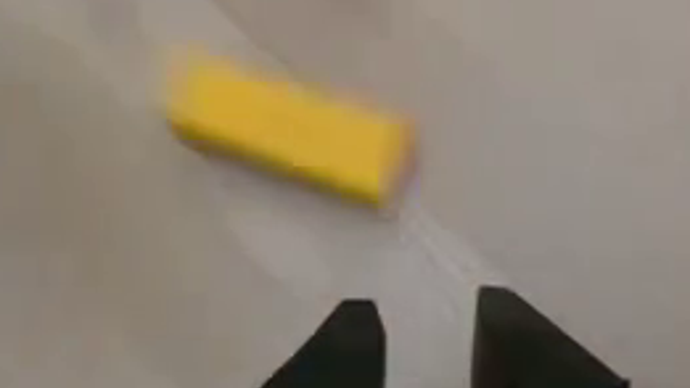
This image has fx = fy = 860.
What distance separates the surface at (416, 43) from the camera? A rough figure will do. Don't use digits.
Twenty-five centimetres
So is the surface at (144, 25) further from the camera than 50 centimetres, would you say? True or false?
False
What's the distance between the surface at (633, 17) and the surface at (537, 114)? A rough figure will do. Don't use digits.
Four centimetres
Work out how far the surface at (633, 17) is from the camera's viewpoint. A rough figure will do. Don't use digits.
Twenty-four centimetres
What depth does the camera see the surface at (122, 355) at? A rough figure will do. Don't use digits.
Twenty-five centimetres
